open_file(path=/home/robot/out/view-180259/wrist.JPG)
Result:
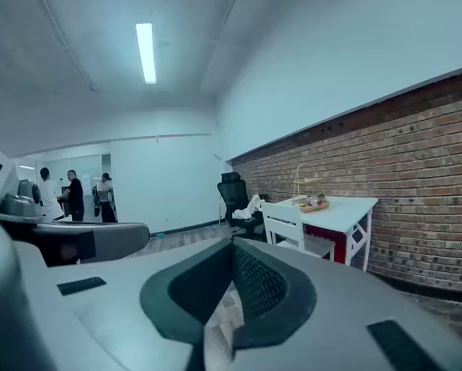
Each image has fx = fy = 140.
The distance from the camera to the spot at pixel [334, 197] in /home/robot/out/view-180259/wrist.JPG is 1.12 m.
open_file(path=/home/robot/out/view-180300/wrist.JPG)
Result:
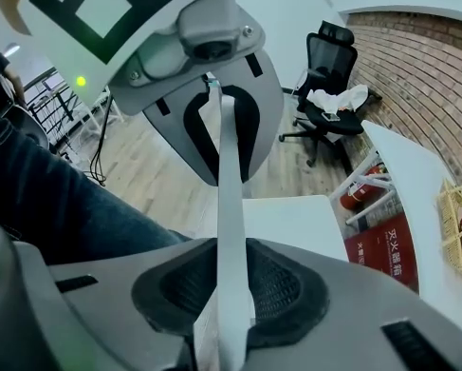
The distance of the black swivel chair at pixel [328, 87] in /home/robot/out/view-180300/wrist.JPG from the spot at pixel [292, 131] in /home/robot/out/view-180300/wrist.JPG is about 0.59 m.
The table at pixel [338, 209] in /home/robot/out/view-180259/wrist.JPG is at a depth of 0.83 m.
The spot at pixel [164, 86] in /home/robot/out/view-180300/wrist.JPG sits 0.08 m from the camera.
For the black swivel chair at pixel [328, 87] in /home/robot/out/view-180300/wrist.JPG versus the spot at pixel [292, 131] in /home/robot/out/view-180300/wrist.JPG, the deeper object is the spot at pixel [292, 131] in /home/robot/out/view-180300/wrist.JPG.
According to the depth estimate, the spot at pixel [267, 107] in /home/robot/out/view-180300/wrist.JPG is 0.09 m from the camera.
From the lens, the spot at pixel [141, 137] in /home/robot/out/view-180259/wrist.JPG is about 2.60 m away.
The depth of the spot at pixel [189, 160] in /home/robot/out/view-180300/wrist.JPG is 0.12 m.
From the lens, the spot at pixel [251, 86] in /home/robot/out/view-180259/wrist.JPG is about 1.76 m away.
